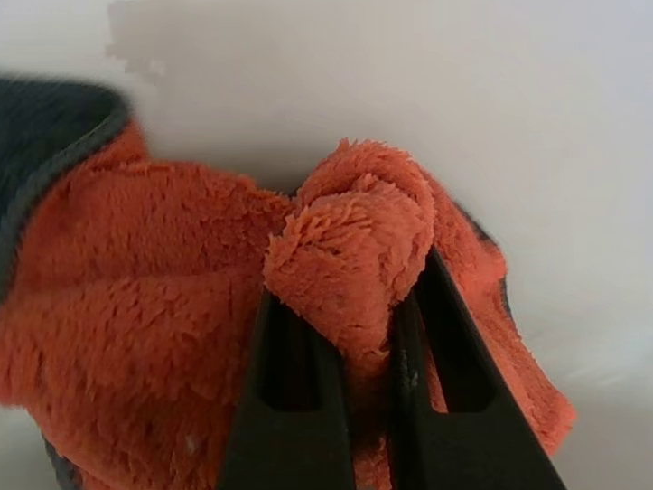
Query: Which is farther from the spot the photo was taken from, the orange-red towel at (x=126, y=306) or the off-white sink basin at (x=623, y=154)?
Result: Looks like the off-white sink basin.
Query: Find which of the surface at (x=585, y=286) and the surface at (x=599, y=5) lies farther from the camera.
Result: The more distant is the surface at (x=585, y=286).
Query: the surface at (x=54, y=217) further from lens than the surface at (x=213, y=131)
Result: No
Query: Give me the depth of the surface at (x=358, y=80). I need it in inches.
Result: Approximately 6.7 inches.
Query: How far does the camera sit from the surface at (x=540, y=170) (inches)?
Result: Roughly 7.3 inches.
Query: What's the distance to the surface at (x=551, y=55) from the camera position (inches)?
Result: Looks like 6.9 inches.
